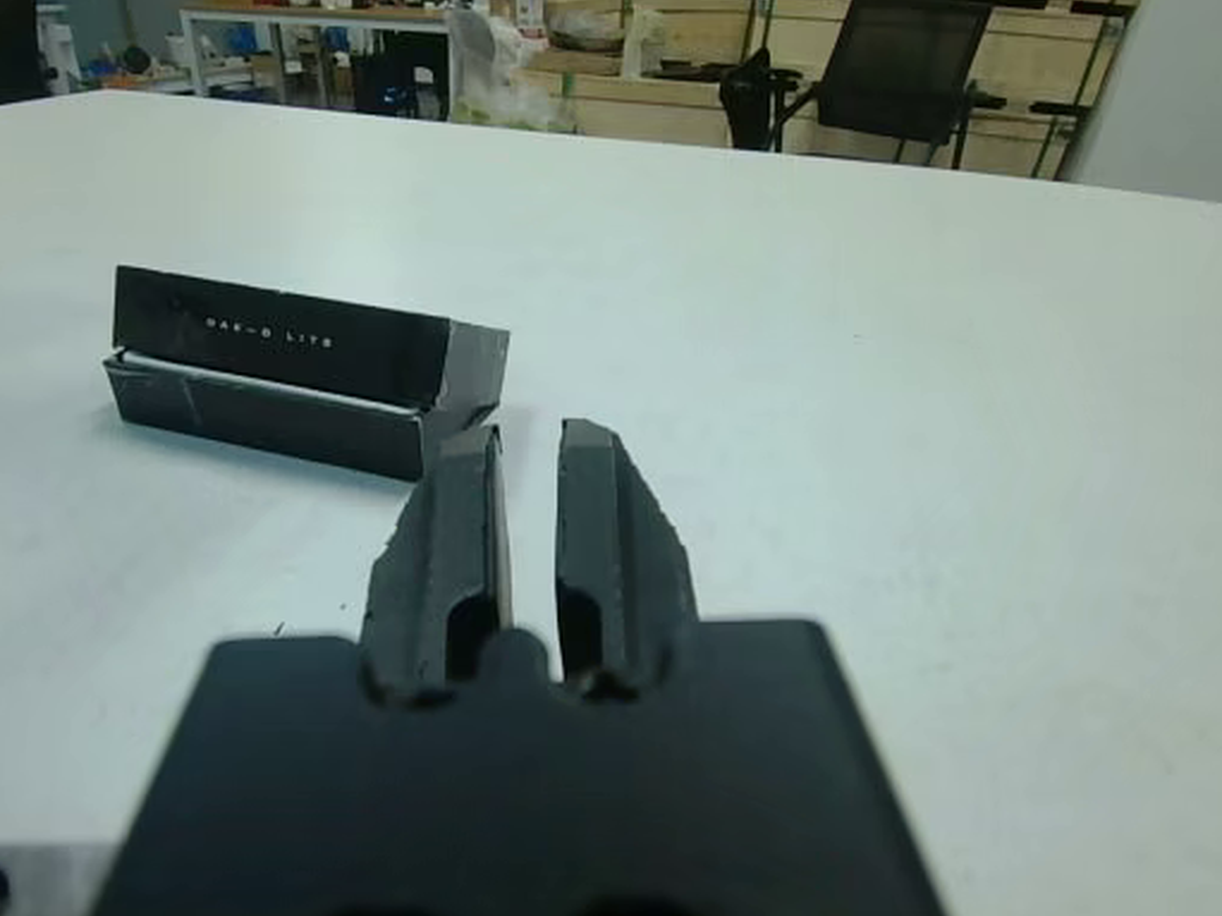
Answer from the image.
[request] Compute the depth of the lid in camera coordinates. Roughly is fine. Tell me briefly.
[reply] I'd say 22 centimeters.
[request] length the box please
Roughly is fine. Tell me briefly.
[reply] Best guess, 12 centimeters.
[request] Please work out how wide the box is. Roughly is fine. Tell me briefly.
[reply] Just about 5 centimeters.
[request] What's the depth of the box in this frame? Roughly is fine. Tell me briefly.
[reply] 22 centimeters, roughly.
